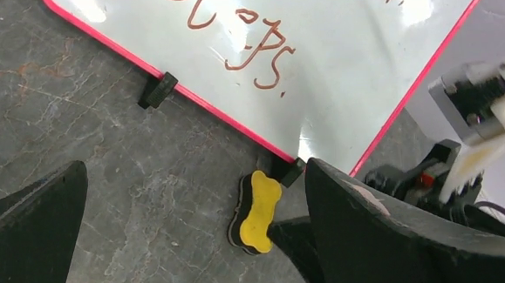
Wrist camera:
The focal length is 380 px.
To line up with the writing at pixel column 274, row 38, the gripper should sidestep right.
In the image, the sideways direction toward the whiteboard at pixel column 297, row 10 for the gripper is right.
